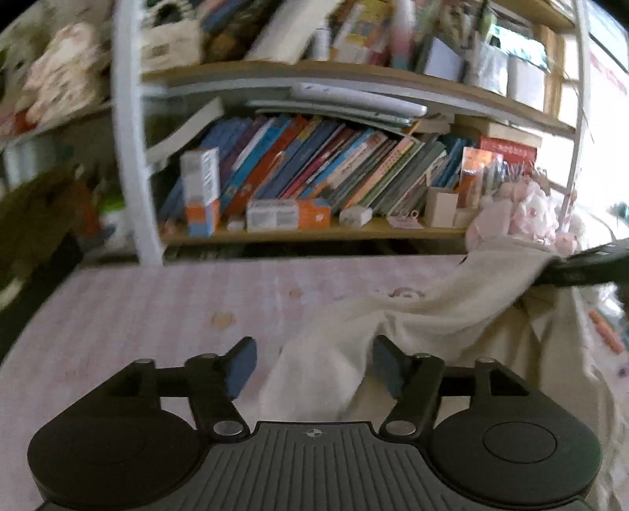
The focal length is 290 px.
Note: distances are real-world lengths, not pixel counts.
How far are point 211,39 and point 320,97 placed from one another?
0.235 metres

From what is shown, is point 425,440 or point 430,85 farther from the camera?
point 430,85

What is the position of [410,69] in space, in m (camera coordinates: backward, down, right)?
(-0.392, -0.340, 0.159)

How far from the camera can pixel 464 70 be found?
14.69 inches

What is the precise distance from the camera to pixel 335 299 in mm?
392

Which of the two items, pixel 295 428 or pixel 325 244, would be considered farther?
pixel 325 244

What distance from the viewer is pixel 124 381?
0.241ft

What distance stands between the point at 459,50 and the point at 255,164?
43.4 cm

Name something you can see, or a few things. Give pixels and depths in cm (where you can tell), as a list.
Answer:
- cream-white garment (444, 310)
- white-framed bookshelf (314, 173): 51.8 cm
- pink checked bedsheet (165, 314): 35.5 cm

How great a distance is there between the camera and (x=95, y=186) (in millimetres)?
537

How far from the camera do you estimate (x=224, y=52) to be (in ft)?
1.241

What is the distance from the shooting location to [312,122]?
1.572 ft

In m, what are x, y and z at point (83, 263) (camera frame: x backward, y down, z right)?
(-0.469, -0.014, -0.483)

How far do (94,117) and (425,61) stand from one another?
2.630ft

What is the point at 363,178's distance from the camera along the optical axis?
542mm

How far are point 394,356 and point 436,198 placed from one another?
496mm

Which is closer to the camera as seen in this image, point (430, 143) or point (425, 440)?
point (425, 440)

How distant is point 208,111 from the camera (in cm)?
41.4
